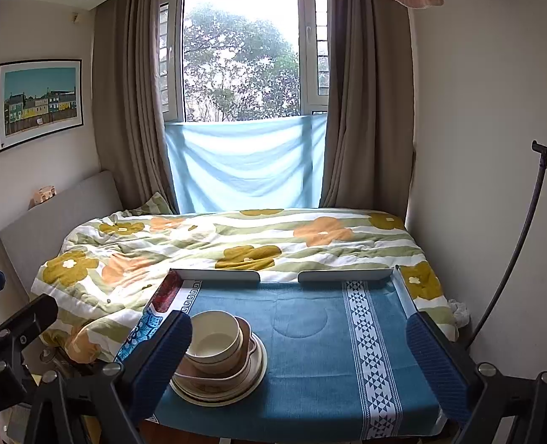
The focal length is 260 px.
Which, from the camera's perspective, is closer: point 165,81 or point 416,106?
point 416,106

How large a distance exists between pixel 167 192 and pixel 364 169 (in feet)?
4.730

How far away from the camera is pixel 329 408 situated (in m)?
0.345

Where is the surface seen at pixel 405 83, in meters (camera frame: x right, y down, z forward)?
(0.767, -0.856, 1.249)

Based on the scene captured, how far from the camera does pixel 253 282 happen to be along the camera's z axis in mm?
697

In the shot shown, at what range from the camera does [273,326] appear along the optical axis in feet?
1.793

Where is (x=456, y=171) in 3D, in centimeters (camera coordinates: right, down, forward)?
(79.1, -23.9, 90.8)

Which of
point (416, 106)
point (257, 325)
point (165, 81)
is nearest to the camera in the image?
point (257, 325)

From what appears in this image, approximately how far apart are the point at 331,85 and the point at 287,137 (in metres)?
0.486

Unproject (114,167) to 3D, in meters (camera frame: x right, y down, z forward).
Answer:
(-1.222, -0.430, 1.675)

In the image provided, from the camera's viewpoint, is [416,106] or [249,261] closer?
[249,261]

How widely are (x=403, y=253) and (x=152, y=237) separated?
1.293 m

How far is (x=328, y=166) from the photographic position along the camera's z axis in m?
1.593

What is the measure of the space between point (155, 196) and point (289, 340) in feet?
5.484

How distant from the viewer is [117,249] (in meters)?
1.204

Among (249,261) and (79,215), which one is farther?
(79,215)

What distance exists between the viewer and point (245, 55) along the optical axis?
1.556 m

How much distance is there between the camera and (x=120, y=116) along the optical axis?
154.9 cm

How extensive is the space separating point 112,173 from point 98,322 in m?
1.319

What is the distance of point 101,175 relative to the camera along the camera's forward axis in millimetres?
1555

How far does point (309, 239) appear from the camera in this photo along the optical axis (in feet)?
4.164

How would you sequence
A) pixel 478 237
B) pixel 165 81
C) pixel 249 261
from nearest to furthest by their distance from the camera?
pixel 478 237 → pixel 249 261 → pixel 165 81

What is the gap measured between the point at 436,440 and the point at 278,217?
1.386 metres
